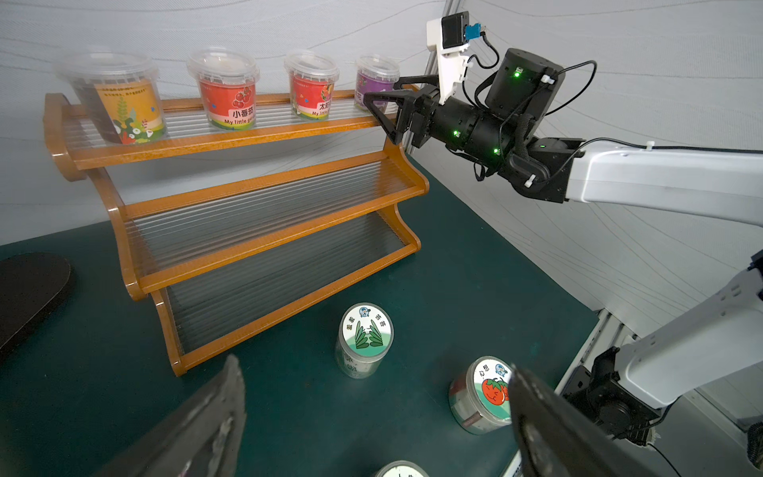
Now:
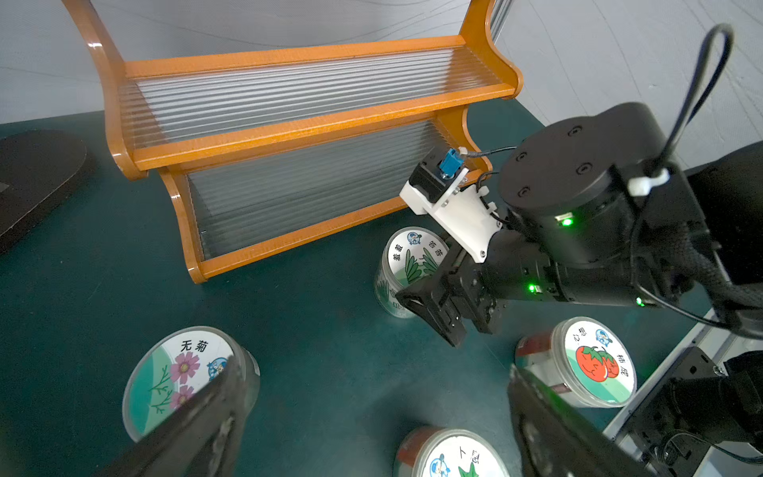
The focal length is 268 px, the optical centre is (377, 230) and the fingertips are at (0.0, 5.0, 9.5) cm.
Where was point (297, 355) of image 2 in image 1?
[269, 428]
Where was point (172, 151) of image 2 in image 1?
[170, 275]
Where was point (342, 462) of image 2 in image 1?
out of view
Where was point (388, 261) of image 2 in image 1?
[342, 331]
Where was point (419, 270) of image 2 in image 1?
[366, 337]
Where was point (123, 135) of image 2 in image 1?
[134, 269]
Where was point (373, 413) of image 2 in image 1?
[336, 466]
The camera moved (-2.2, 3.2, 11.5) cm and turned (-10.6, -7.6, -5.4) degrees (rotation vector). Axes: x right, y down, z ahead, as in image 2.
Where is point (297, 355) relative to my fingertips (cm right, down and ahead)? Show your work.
Match in image 1: (269, 428)
Lens distortion: small, but non-square pixels can throw off triangulation
Estimated depth ≈ 31.5 cm
Right of the camera ≈ -9.4 cm
Down from the camera ≈ 13.8 cm
From the fingertips = (right, down, depth) − fingertips = (-9.4, 13.8, 31.5) − (0.0, 5.0, 9.5) = (-9.4, 8.8, 22.0) cm
Would the fingertips close on that exact spot? no
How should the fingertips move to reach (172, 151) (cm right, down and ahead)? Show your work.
Match in image 1: (170, 275)
Lens distortion: small, but non-square pixels can throw off triangulation
Estimated depth ≈ 23.5 cm
Right of the camera ≈ -18.0 cm
Down from the camera ≈ -6.5 cm
From the fingertips = (right, down, depth) − fingertips = (-18.0, -6.5, 23.5) − (0.0, 5.0, 9.5) = (-18.0, -11.5, 14.0) cm
Would the fingertips close on that exact spot? no
